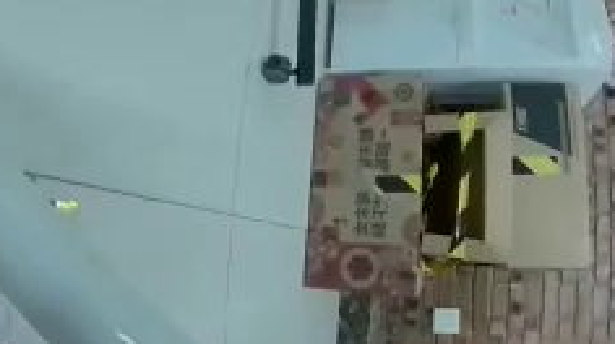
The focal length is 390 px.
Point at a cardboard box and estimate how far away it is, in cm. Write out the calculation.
Location: (366, 144)
Opposite edges: (361, 294), (371, 78)
Apparent size = sqrt((371 - 361)**2 + (294 - 78)**2) = 216 px
True size ~ 58.9 cm
Depth = focal length * true size / apparent size = 390 * 58.9 / 216 = 106.3 cm
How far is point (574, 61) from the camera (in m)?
0.952
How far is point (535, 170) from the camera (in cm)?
99.3
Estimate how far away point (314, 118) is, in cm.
108.1
